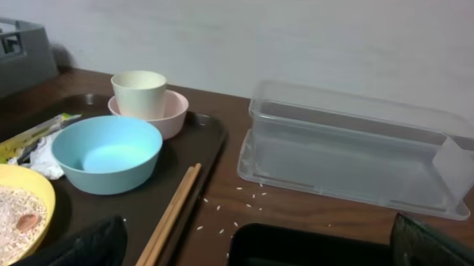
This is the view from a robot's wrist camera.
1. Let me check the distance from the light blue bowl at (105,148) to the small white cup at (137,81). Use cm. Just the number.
11.4
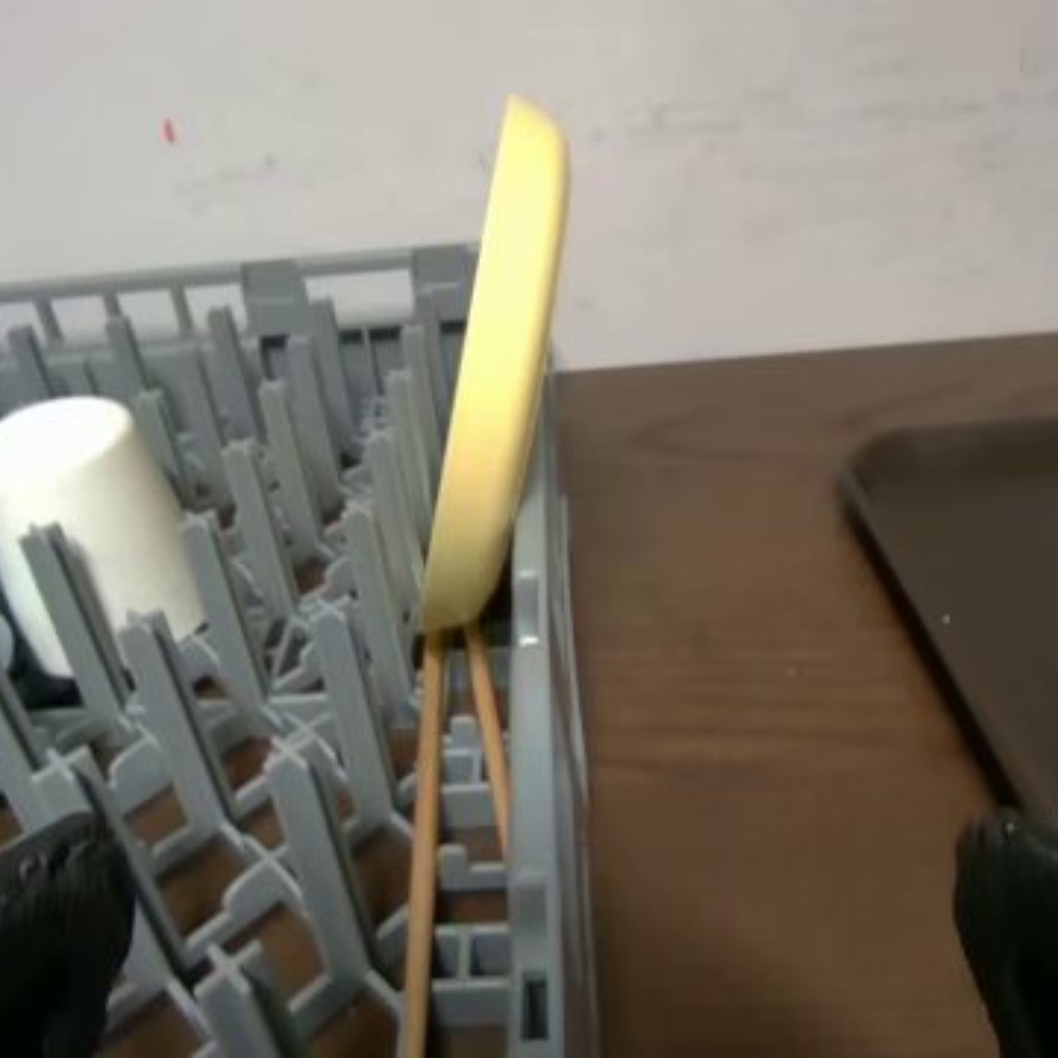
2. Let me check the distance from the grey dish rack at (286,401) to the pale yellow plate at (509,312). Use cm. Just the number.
18.0
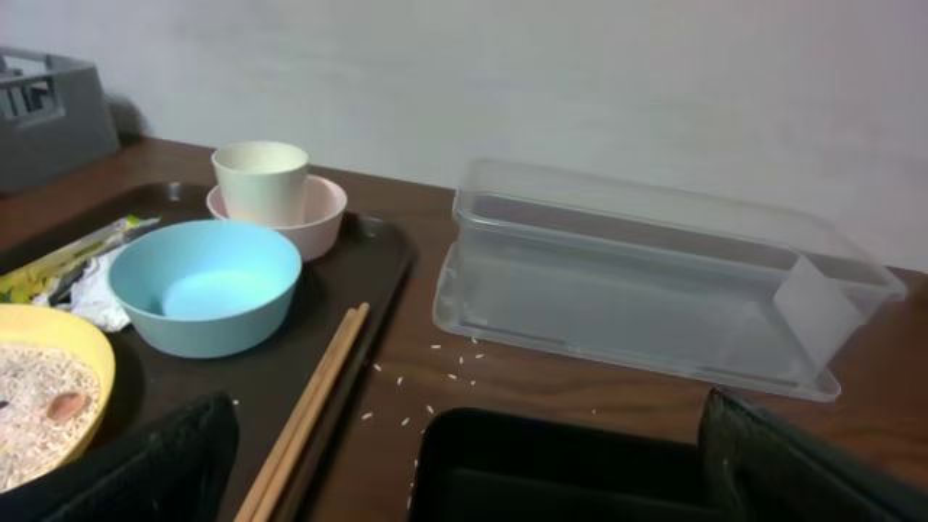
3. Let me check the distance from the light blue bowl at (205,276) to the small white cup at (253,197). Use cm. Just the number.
7.1
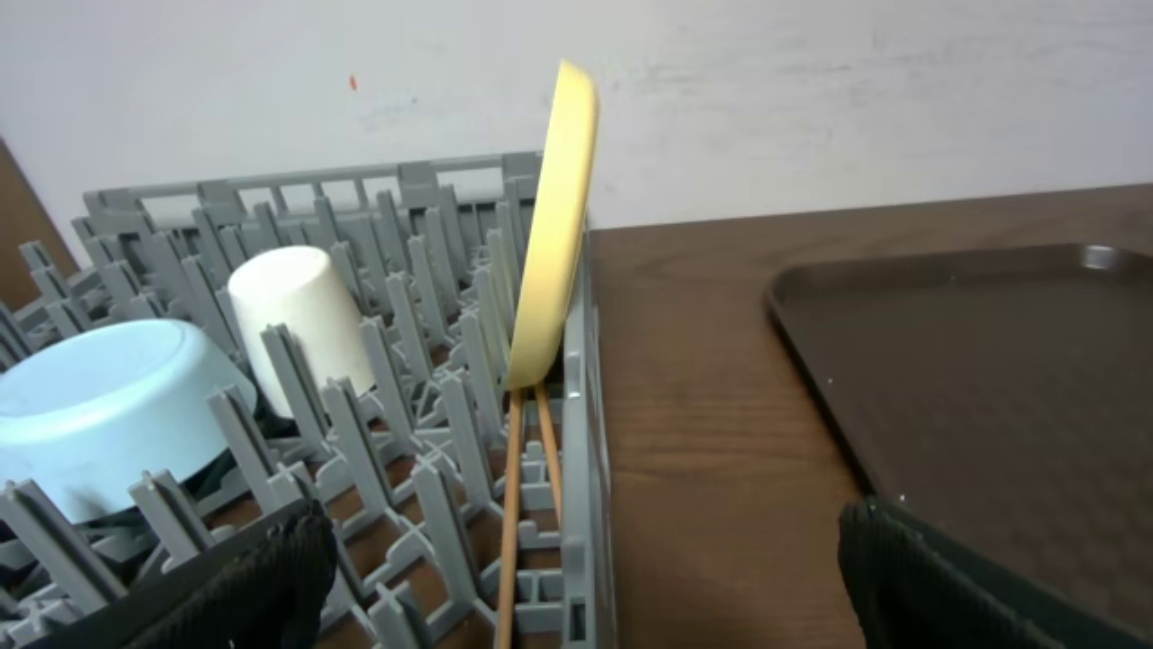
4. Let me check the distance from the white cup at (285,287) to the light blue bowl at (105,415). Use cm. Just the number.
10.1
